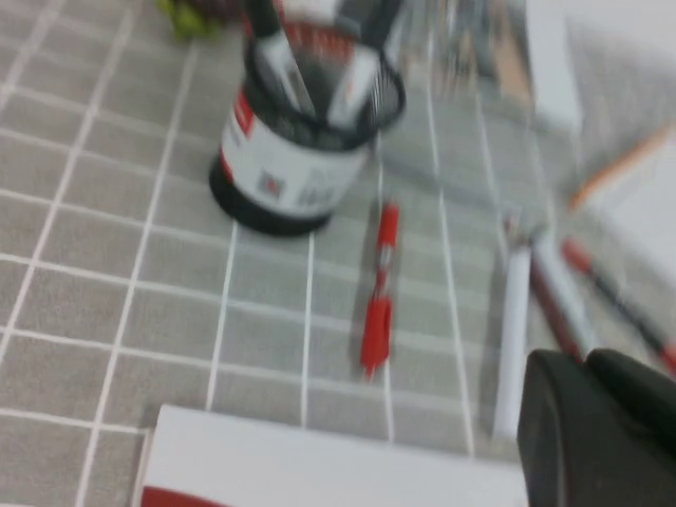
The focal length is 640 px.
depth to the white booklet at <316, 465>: 0.309 m.
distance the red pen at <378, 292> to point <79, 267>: 0.163 m.
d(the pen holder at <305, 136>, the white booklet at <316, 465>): 0.160 m.
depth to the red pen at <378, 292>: 0.374 m.
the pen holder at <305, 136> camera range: 0.314 m.
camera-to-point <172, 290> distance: 0.337 m.
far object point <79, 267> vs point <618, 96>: Point <618, 96>.
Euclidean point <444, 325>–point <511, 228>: 0.115 m.
